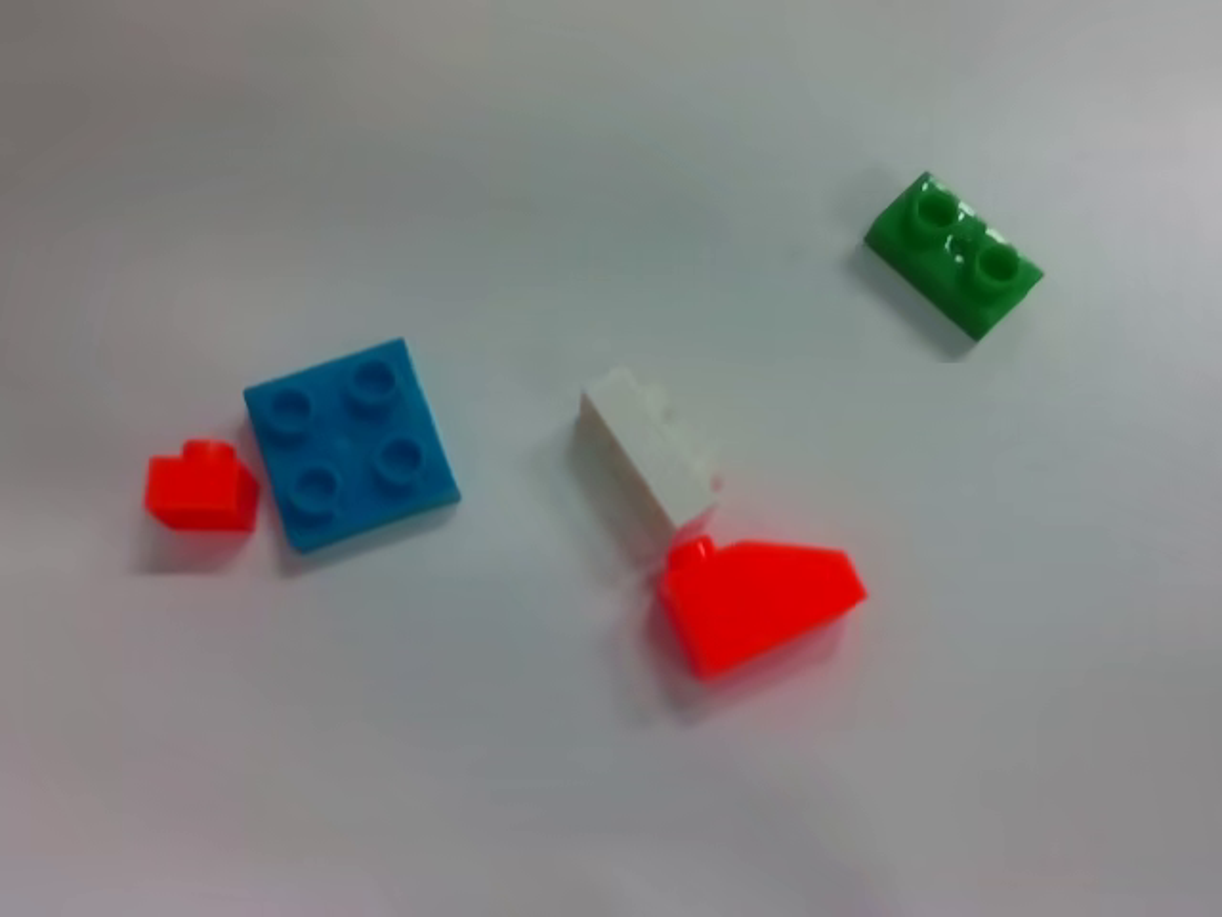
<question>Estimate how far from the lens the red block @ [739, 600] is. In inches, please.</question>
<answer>7.9in</answer>
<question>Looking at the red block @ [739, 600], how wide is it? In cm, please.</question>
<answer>1.9cm</answer>
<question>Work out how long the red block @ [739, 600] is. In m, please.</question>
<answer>0.031m</answer>
